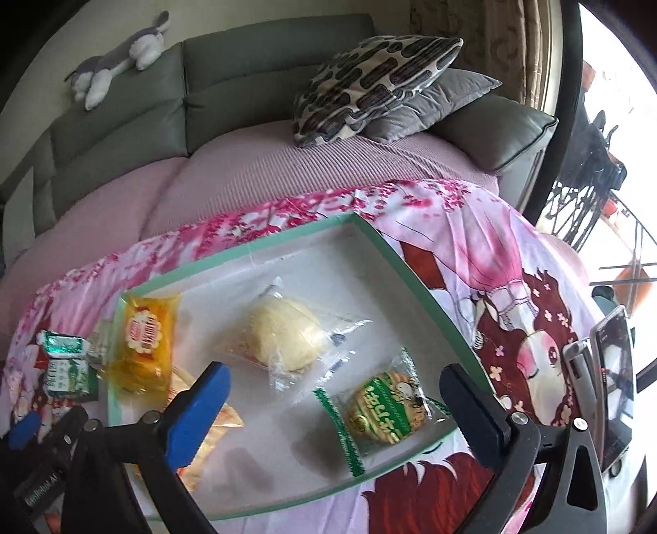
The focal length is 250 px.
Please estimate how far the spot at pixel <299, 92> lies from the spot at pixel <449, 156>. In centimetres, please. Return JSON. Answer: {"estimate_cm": 39}
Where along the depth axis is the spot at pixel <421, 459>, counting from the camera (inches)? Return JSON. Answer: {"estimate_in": 5}
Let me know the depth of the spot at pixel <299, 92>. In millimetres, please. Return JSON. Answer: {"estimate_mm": 480}
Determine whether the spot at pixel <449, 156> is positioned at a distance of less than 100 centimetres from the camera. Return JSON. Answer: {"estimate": true}
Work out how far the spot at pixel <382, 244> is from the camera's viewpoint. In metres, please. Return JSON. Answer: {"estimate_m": 0.24}
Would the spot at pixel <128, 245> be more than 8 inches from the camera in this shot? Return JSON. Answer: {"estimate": true}
